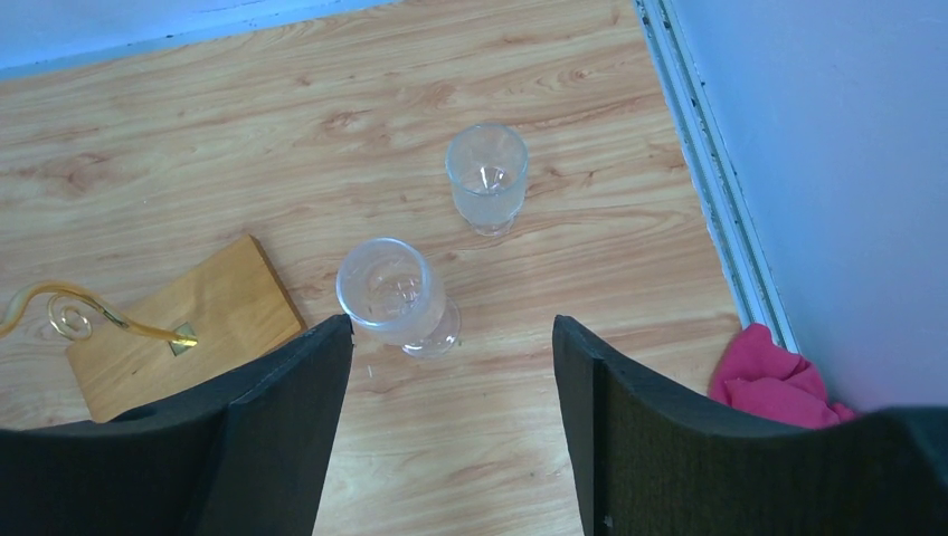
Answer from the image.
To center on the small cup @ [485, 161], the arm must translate right.
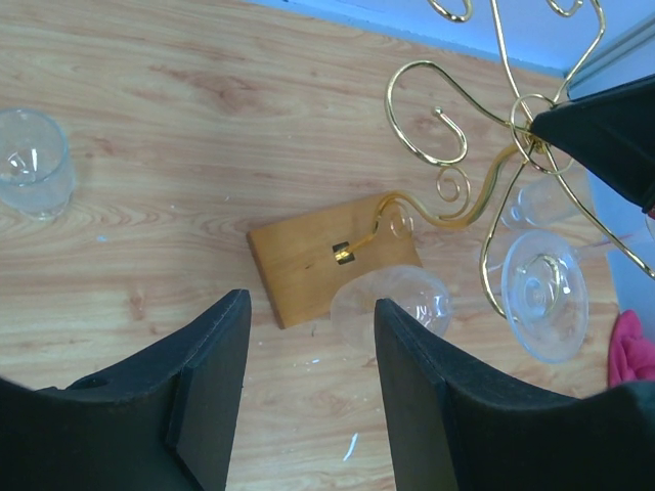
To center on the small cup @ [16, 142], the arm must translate left.
